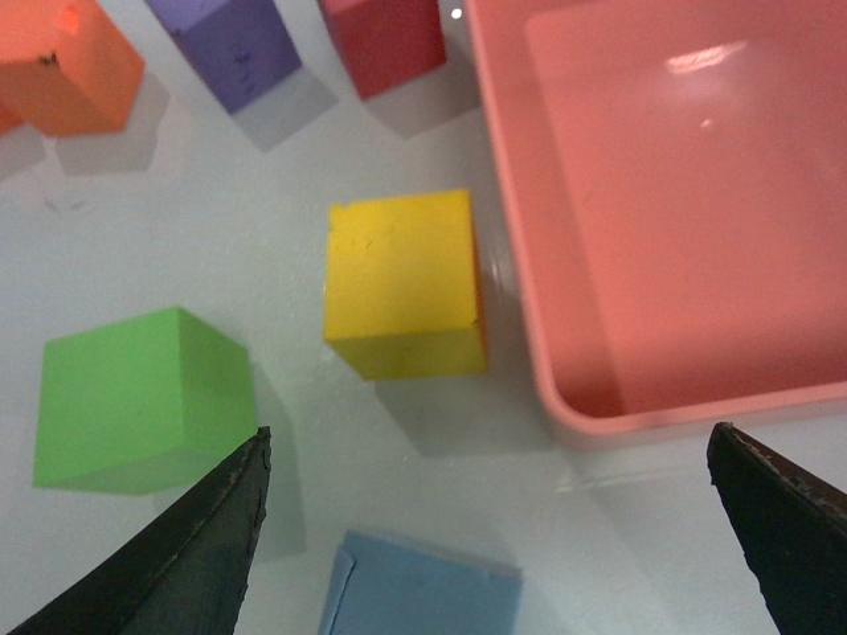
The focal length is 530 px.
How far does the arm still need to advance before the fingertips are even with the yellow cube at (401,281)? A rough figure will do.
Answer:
about 11 cm
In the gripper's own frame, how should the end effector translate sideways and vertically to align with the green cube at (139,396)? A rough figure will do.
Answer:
left 12 cm; down 6 cm
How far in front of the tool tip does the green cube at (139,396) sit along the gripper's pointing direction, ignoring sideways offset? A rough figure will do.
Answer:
about 9 cm
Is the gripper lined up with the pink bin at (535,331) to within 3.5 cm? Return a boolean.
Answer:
true
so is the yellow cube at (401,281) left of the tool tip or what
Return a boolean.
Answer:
true
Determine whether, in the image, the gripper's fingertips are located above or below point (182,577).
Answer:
above
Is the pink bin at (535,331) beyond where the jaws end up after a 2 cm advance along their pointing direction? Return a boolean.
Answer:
true
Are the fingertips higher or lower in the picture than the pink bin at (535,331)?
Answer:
lower
